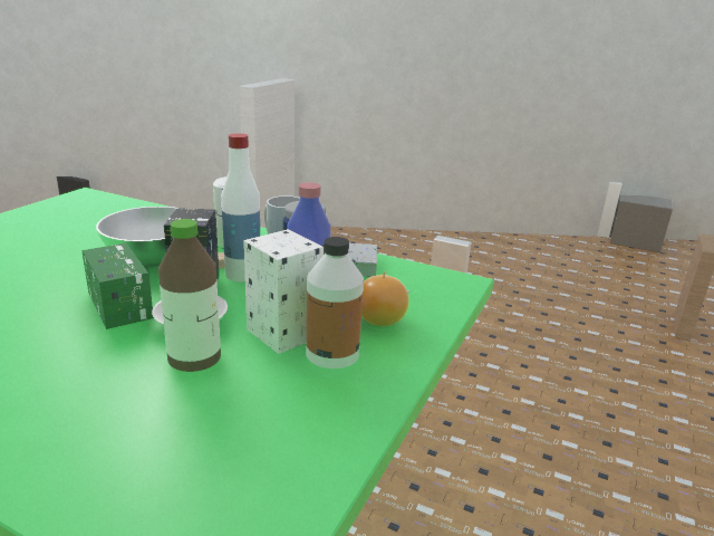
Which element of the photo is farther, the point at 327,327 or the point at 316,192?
the point at 316,192

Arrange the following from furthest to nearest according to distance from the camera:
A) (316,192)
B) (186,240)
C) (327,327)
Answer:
(316,192) → (327,327) → (186,240)

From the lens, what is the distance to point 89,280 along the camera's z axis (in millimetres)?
831

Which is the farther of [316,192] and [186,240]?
[316,192]

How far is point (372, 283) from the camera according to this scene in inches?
31.72

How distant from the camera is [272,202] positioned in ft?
3.328

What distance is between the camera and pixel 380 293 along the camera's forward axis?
2.599 feet

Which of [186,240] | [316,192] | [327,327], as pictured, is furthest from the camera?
[316,192]

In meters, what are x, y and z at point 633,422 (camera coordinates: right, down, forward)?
(0.910, 0.511, 1.970)

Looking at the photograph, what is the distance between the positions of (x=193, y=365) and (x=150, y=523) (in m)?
0.228

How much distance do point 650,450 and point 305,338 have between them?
5.019ft

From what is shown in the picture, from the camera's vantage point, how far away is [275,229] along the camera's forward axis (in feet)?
3.235

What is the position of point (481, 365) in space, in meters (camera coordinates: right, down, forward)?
(0.469, 0.369, 2.227)

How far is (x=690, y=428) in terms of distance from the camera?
6.437 ft

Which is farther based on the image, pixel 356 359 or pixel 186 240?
pixel 356 359

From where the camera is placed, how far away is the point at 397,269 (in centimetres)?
101.0

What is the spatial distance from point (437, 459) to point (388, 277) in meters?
1.109

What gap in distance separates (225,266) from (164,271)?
28.0cm

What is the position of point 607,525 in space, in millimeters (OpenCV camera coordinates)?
(660, 679, 1571)

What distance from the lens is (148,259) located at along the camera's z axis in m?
0.932

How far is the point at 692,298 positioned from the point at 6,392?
2.486m

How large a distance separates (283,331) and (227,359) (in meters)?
0.081

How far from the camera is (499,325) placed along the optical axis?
2.515m
